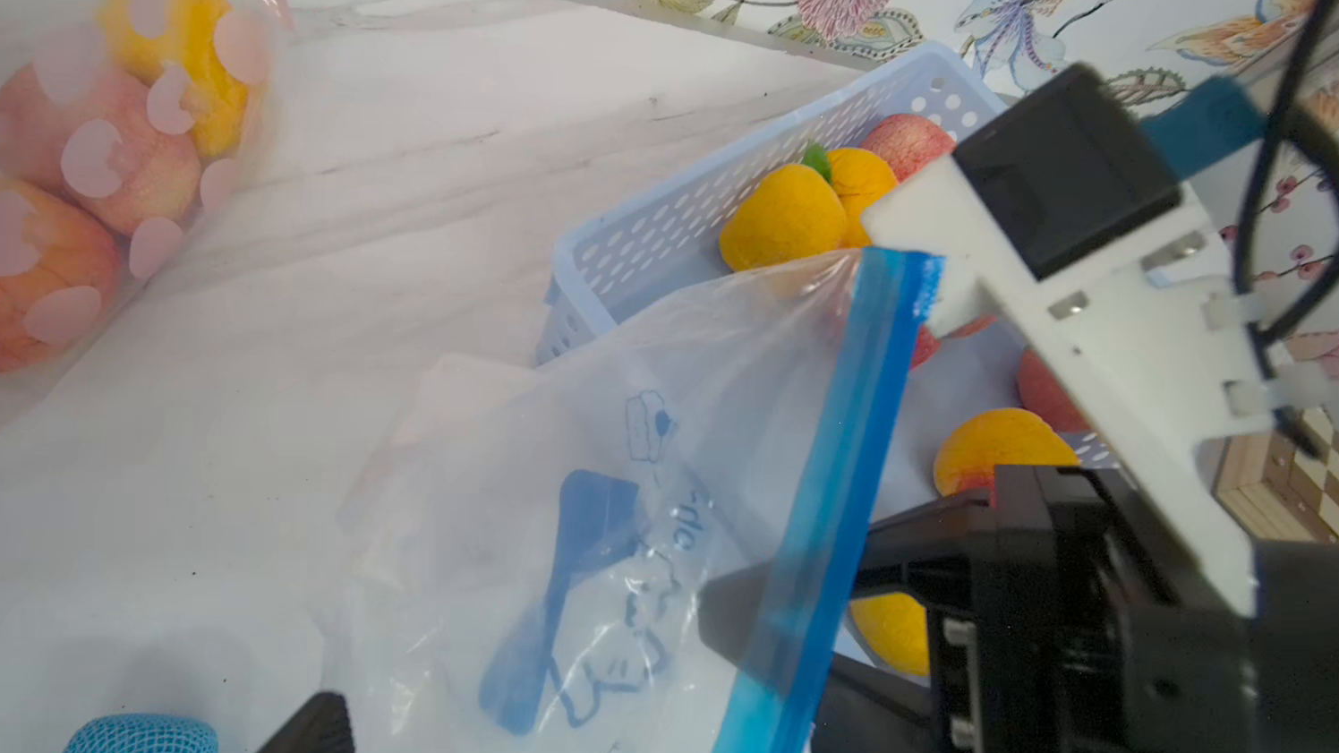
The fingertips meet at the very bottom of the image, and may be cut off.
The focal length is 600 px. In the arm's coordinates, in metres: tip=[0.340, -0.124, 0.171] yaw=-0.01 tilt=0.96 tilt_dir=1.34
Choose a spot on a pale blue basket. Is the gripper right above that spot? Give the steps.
Pale blue basket: at (662, 235)
Spot straight below the gripper: (463, 712)
Error right in the picture ≈ 0.076 m
Error up in the picture ≈ 0.198 m
Picture right, in the arm's axes = (cos(yaw), sin(yaw)) = (cos(-0.01), sin(-0.01)) = (1.000, -0.010)
Picture up, in the arm's axes = (-sin(yaw), cos(yaw)) = (0.010, 1.000)
Move = error right × picture right + error up × picture up = 0.076 × (1.000, -0.010) + 0.198 × (0.010, 1.000) = (0.078, 0.197) m
New position = tip + move = (0.340, -0.124) + (0.078, 0.197) = (0.418, 0.073) m
Length of the move = √(0.078² + 0.197²) = 0.212 m
Lined up (within 0.02 m)? 0.212 ≥ 0.02, so no
